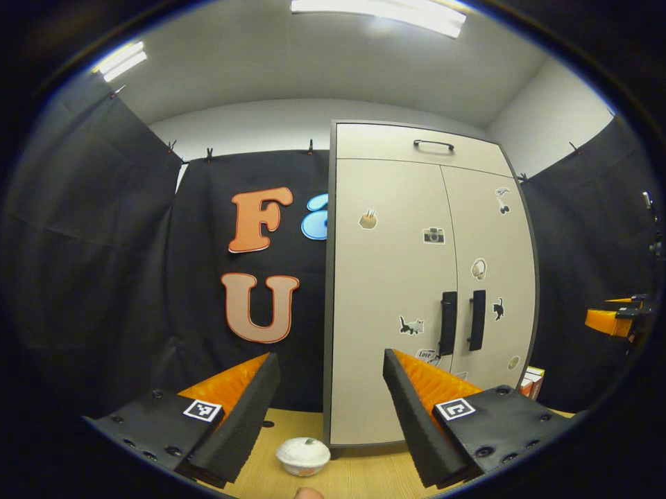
Could you estimate how far the spot at (284, 134) is from the camera?
A) 1672 mm B) 797 mm C) 1154 mm
=> A
Which is closer: the spot at (193, 234), the spot at (214, 163)?
A) the spot at (214, 163) B) the spot at (193, 234)
=> B
Is it the case that the spot at (270, 367) is closer to the camera than the spot at (370, 313)?
A) No B) Yes
=> B
Next, the distance between the spot at (270, 235) and the spot at (214, 163).
A) 1213 mm B) 608 mm C) 2421 mm
=> B
Distance of the spot at (320, 287) from the lens?
A) 854 mm B) 462 mm
=> A
How much distance separates the camera from the spot at (270, 235)?
A) 905 mm B) 7106 mm C) 1799 mm D) 3575 mm
=> A
So how far is the spot at (370, 313) from the spot at (193, 234)?
A) 864 mm B) 513 mm
=> A
